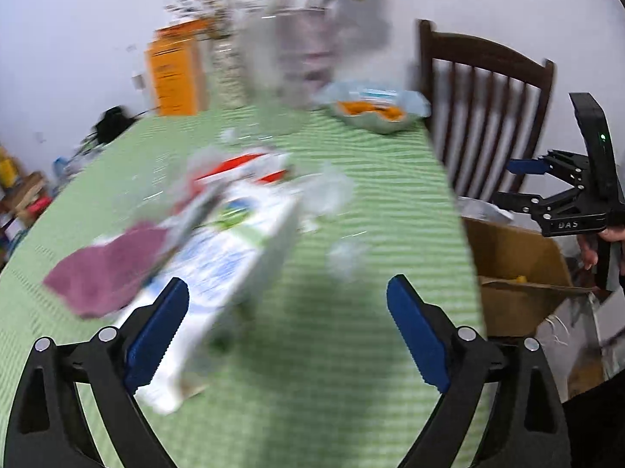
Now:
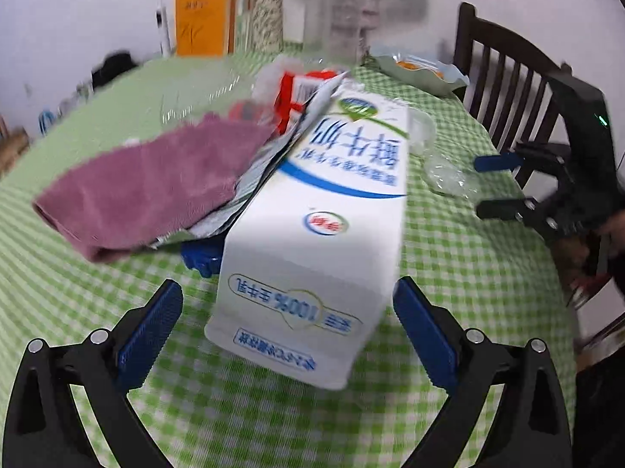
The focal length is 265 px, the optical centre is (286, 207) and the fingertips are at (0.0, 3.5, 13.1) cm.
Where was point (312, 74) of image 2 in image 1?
[220, 168]
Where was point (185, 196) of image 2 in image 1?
[122, 287]
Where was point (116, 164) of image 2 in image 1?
[87, 259]
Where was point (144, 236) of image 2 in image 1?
[105, 309]
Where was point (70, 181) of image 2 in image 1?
[62, 270]
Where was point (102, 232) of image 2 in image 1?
[84, 306]
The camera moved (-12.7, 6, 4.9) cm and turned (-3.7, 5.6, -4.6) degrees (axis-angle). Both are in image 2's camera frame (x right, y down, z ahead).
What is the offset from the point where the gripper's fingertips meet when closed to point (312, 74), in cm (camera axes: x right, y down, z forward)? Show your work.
Same point in image 1: (220, 168)
Lens distortion: large, but it has little effect on this depth
With the camera's turn undone = (220, 168) rotated by (3.7, -5.6, 4.6) degrees = (195, 142)
Shift in x = 195 - 312 = -117 px
Pixels from centre = 195 - 286 = -91 px
Depth = (focal length * move right - pixels from centre * move ahead) / shift = (265 * (-12.7) - (-91) * 4.9) / (-117) = (-3365.5 - (-445.9)) / (-117) = -2919.6 / (-117) = 25.0 cm
Right of the camera ≈ 2.6 cm
Down from the camera ≈ -13.8 cm
From the fingertips = (right, down, depth) - fingertips = (2.6, -13.8, 25.0) - (0.0, 3.5, 13.1) = (2.6, -17.3, 11.9) cm
Would the fingertips close on that exact spot? no
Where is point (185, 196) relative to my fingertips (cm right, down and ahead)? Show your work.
Same point in image 1: (122, 287)
Lens distortion: too large to triangulate
Depth by eye ≈ 14.8 cm
Right of the camera ≈ -6.0 cm
Down from the camera ≈ -0.7 cm
From the fingertips = (right, down, depth) - fingertips = (-6.0, -0.7, 14.8) - (0.0, 3.5, 13.1) = (-6.0, -4.2, 1.7) cm
Would the fingertips close on that exact spot? no
